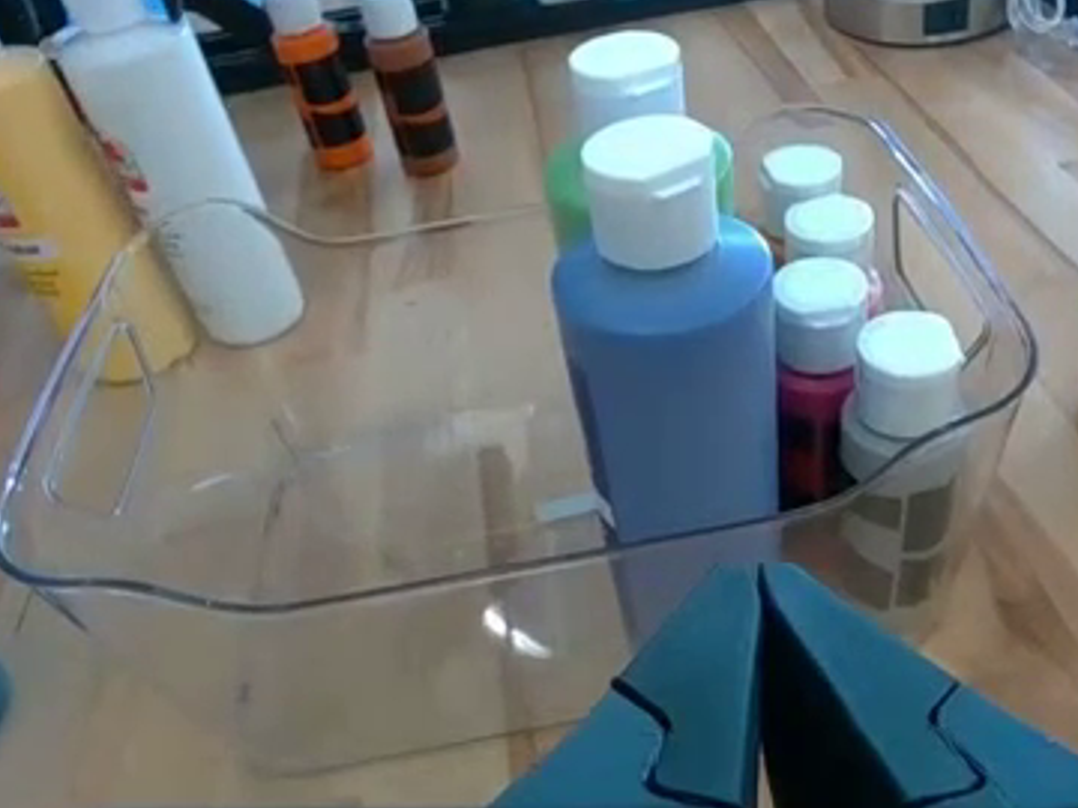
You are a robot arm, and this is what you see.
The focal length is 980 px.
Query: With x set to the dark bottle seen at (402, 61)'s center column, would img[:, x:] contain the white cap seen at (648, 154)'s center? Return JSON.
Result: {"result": "yes"}
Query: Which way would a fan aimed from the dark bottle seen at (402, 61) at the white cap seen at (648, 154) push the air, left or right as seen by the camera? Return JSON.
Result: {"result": "right"}
